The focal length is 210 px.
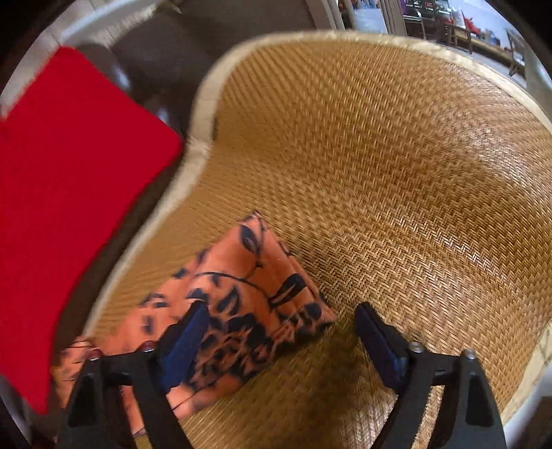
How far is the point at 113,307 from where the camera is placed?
0.245 metres

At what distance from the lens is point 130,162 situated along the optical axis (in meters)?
0.262

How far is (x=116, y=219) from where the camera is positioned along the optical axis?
0.853ft

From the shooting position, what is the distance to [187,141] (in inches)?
12.05

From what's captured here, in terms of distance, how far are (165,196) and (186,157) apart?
73 mm

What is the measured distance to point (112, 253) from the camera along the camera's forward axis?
0.259m

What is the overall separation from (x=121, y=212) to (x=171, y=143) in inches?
5.40

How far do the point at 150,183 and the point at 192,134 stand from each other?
4.16 inches

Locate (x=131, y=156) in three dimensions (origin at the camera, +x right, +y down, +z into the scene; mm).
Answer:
(-237, -137, 261)

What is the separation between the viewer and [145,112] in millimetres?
262

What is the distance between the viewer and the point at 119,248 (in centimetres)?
26.7

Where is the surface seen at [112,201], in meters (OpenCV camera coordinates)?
(-0.261, -0.062, 0.254)

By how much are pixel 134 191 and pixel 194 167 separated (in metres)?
0.106

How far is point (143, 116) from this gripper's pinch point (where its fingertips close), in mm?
367

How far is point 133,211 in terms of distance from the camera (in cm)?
27.3

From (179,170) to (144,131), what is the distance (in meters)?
0.099

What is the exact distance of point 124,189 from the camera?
26.2 cm

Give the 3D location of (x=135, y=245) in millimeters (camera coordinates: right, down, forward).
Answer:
(-226, 7, 279)

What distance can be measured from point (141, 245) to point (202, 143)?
0.186 metres
